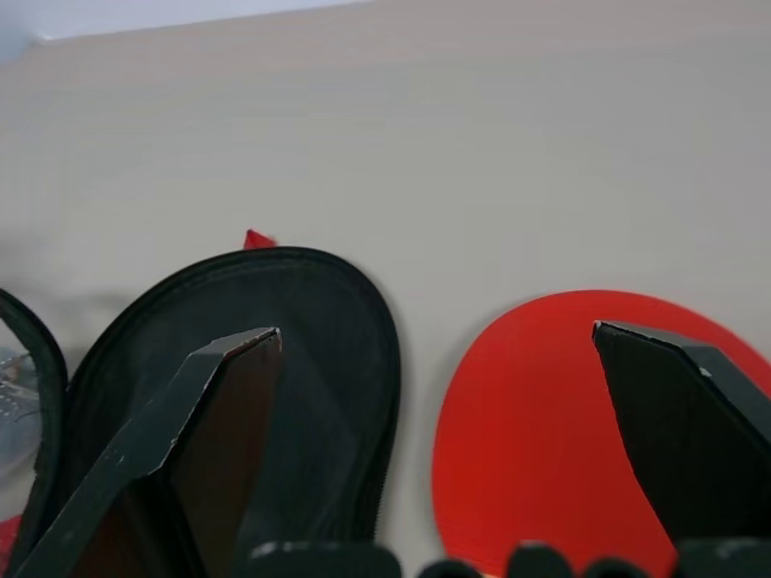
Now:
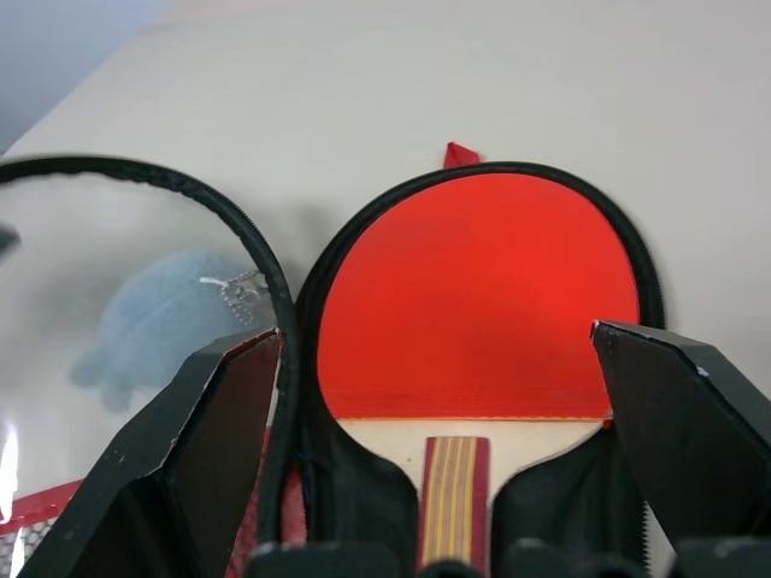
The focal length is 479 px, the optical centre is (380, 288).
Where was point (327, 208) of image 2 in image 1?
[129, 288]
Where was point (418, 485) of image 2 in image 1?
hidden
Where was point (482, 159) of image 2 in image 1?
[274, 244]
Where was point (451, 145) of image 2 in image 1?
[249, 232]
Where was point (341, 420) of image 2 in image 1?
hidden
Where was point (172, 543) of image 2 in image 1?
on the gripper
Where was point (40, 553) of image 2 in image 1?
on the gripper
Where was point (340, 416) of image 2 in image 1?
hidden
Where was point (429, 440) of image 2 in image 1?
hidden
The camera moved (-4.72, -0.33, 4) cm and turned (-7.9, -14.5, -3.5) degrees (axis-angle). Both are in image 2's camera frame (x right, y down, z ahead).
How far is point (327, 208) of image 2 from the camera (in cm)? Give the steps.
In image 1: (129, 288)
Lens distortion: small
With the camera's turn undone = (129, 288) rotated by (7.9, 14.5, 3.5) degrees = (269, 214)
Disparity in x = 269 - 327 = -58 px
Pixels from centre = 269 - 380 = -111 px
Depth = (focal length * move right - pixels from centre * move ahead) / disparity = (479 * (-4.72) - (-111) * 4) / (-58) = (-2260.88 - (-444)) / (-58) = -1816.88 / (-58) = 31.3 cm
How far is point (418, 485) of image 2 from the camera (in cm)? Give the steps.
In image 1: hidden, so can't triangulate
Depth ≈ 17.8 cm
